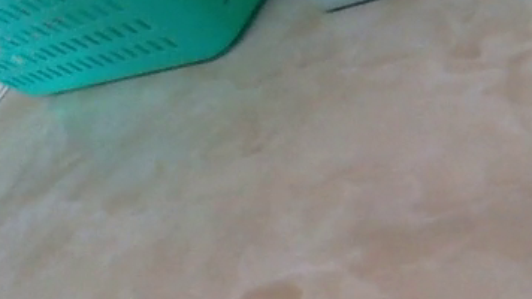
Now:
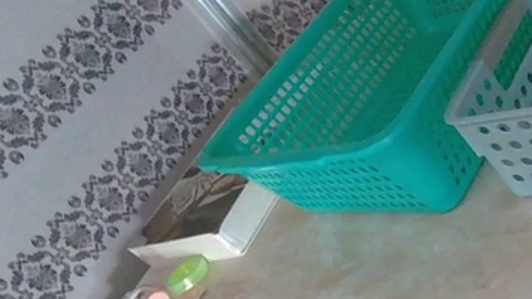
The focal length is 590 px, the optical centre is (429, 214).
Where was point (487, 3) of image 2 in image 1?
out of view
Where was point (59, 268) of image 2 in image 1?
out of view
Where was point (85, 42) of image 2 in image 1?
out of view
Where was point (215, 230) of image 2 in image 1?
out of view
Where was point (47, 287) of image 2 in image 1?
out of view
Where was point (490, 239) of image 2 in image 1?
[276, 81]
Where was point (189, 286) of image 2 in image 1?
out of view
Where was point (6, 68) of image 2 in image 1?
out of view
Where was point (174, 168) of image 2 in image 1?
out of view
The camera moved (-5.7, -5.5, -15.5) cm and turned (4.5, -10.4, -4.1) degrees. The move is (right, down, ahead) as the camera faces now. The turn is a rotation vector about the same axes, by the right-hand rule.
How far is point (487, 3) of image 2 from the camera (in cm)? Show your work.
Same point in image 1: out of view, so can't triangulate
Depth by eye ≈ 41.4 cm
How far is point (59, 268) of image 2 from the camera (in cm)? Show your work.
Same point in image 1: out of view, so can't triangulate
Depth by eye ≈ 67.9 cm
